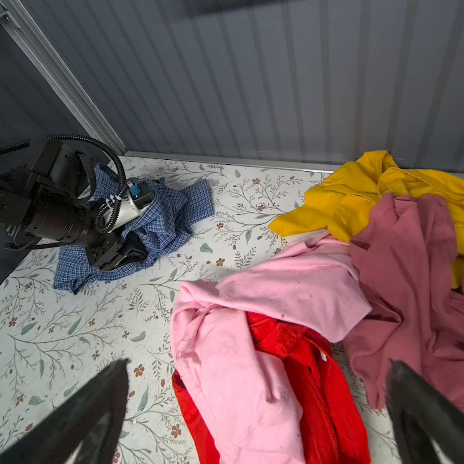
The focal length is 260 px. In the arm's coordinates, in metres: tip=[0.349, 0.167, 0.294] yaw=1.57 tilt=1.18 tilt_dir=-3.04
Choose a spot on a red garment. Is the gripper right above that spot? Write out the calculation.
Red garment: pixel (331, 426)
Spot straight below the gripper: (311, 432)
Error right in the image ≈ 0.023 m
Error up in the image ≈ 0.005 m
Image right, in the arm's axes = (cos(yaw), sin(yaw)) = (cos(1.57), sin(1.57)) = (0.001, 1.000)
Image up, in the arm's axes = (-sin(yaw), cos(yaw)) = (-1.000, 0.001)
Move = error right × image right + error up × image up = 0.023 × (0.001, 1.000) + 0.005 × (-1.000, 0.001) = (-0.005, 0.023) m
New position = tip + move = (0.349, 0.167) + (-0.005, 0.023) = (0.344, 0.190) m
Length of the move = √((-0.005)² + 0.023²) = 0.024 m
Lined up (within 0.02 m)? 0.024 ≥ 0.02, so no
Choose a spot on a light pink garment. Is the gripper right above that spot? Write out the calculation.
Light pink garment: pixel (301, 289)
Spot straight below the gripper: (311, 432)
Error right in the image ≈ 0.010 m (measured in the arm's xy plane; from this camera angle, the point appears left of the landing spot)
Error up in the image ≈ 0.125 m
Image right, in the arm's axes = (cos(yaw), sin(yaw)) = (cos(1.57), sin(1.57)) = (0.001, 1.000)
Image up, in the arm's axes = (-sin(yaw), cos(yaw)) = (-1.000, 0.001)
Move = error right × image right + error up × image up = 0.010 × (0.001, 1.000) + 0.125 × (-1.000, 0.001) = (-0.125, 0.010) m
New position = tip + move = (0.349, 0.167) + (-0.125, 0.010) = (0.224, 0.177) m
Length of the move = √((-0.125)² + 0.010²) = 0.125 m
Lined up (within 0.02 m)? 0.125 ≥ 0.02, so no
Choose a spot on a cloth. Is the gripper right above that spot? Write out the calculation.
Cloth: pixel (161, 227)
Spot straight below the gripper: (311, 432)
Error right in the image ≈ -0.225 m
Error up in the image ≈ 0.279 m
Image right, in the arm's axes = (cos(yaw), sin(yaw)) = (cos(1.57), sin(1.57)) = (0.001, 1.000)
Image up, in the arm's axes = (-sin(yaw), cos(yaw)) = (-1.000, 0.001)
Move = error right × image right + error up × image up = -0.225 × (0.001, 1.000) + 0.279 × (-1.000, 0.001) = (-0.279, -0.225) m
New position = tip + move = (0.349, 0.167) + (-0.279, -0.225) = (0.070, -0.058) m
Length of the move = √((-0.279)² + (-0.225)²) = 0.358 m
Lined up (within 0.02 m)? 0.358 ≥ 0.02, so no
